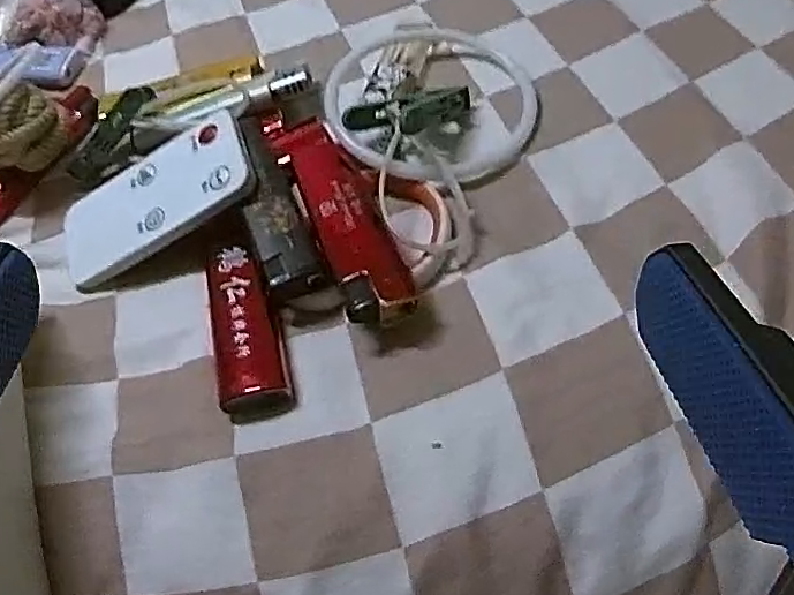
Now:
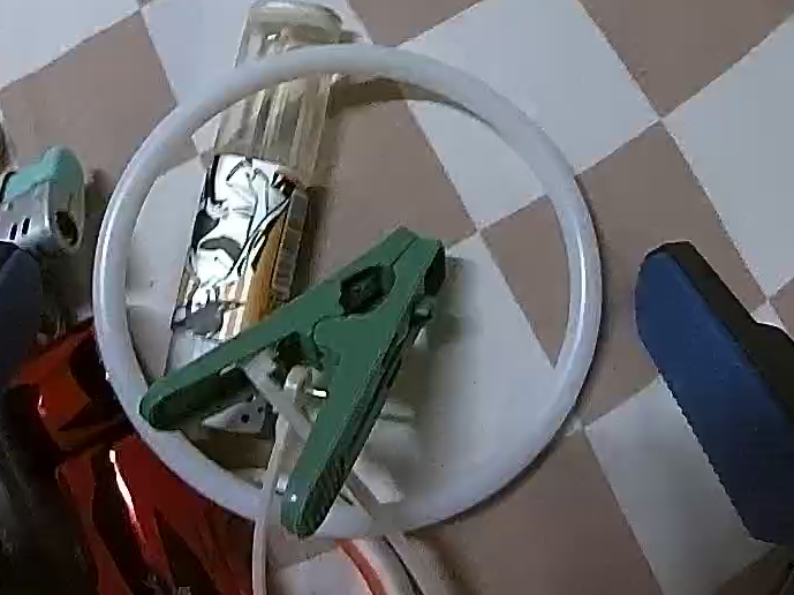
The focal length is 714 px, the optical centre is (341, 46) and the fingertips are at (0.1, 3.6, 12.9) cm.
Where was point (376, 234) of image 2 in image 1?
[445, 87]
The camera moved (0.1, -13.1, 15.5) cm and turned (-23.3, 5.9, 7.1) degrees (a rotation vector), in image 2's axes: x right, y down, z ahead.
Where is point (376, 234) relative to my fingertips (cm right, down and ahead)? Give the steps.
Same point in image 1: (445, 87)
Lens distortion: small
With the camera's turn undone = (445, 87) rotated by (23.3, -5.9, -7.1) degrees = (360, -222)
Disparity in y = -222 - 234 = -456 px
Pixels from centre = -222 - 46 = -268 px
Depth = (focal length * move down - pixels from centre * move ahead) / disparity = (714 * (-13.1) - (-268) * 15.5) / (-456) = (-9353.4 - (-4154)) / (-456) = -5199.4 / (-456) = 11.4 cm
Right of the camera = (x - centre x) * depth / focal length = (376 - 341) * 11.4 / 714 = 0.6 cm
Down from the camera = (y - centre y) * depth / focal length = (234 - 46) * 11.4 / 714 = 3.0 cm
From the fingertips = (right, down, depth) - fingertips = (0.6, 3.0, 11.4) - (0.1, 3.6, 12.9) = (0.5, -0.6, -1.5) cm
Between the fingers? yes
